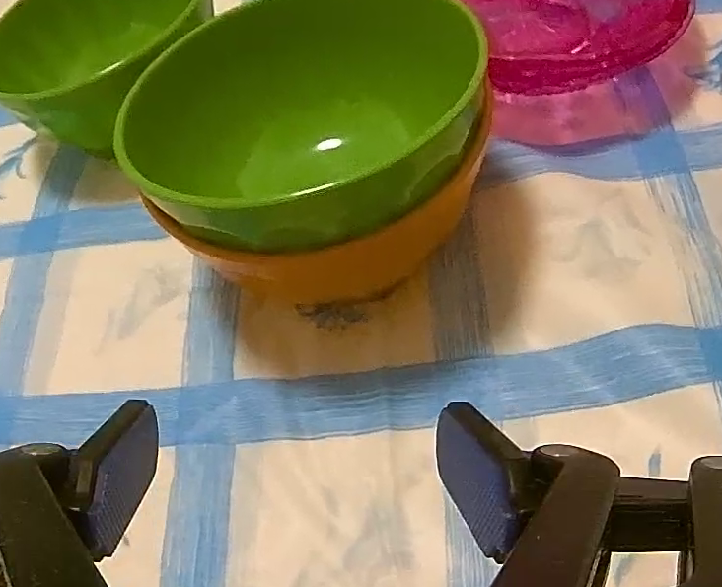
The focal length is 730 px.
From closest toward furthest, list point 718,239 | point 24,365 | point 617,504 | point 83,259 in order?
point 617,504, point 718,239, point 24,365, point 83,259

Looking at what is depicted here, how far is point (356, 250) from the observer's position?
0.26 meters

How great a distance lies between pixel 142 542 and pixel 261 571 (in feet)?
0.17

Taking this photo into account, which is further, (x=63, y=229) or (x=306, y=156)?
(x=63, y=229)

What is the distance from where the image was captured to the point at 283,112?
343 mm

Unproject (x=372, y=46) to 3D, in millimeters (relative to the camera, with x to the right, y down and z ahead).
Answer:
(6, -113, 327)

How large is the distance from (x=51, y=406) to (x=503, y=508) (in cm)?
28.3

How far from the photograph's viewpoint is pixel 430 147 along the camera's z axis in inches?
9.37

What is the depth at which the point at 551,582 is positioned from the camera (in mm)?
68

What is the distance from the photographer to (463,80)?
0.29 metres

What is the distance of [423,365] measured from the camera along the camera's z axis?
0.30m

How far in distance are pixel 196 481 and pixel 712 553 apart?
0.820 ft

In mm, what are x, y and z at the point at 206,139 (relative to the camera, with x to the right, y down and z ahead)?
(-70, -70, 328)

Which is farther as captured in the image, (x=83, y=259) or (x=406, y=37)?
(x=83, y=259)

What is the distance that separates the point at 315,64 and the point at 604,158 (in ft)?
0.48

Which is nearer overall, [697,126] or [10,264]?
[697,126]

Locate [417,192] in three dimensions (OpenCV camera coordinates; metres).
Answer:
(0.019, -0.034, 0.250)

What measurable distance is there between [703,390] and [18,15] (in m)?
0.43

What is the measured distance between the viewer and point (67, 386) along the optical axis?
32.9 centimetres

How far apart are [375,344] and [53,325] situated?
16.5 centimetres

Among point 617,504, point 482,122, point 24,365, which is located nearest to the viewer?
point 617,504

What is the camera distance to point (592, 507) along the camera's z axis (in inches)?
3.23

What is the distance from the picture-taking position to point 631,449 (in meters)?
0.26
